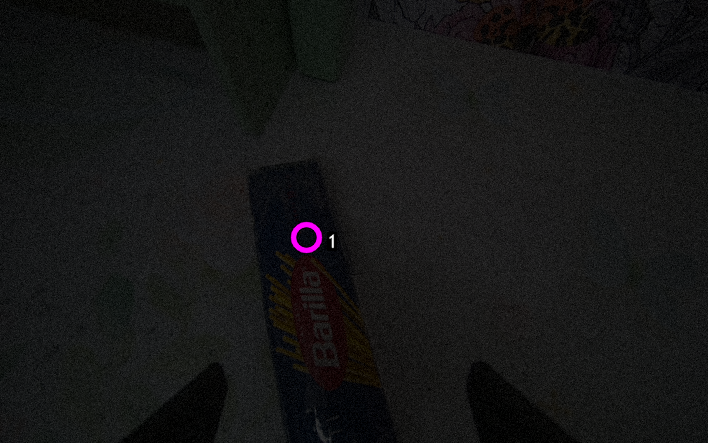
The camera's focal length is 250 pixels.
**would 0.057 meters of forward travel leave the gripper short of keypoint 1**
yep

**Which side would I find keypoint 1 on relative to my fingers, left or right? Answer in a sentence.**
Pretty sure it's left.

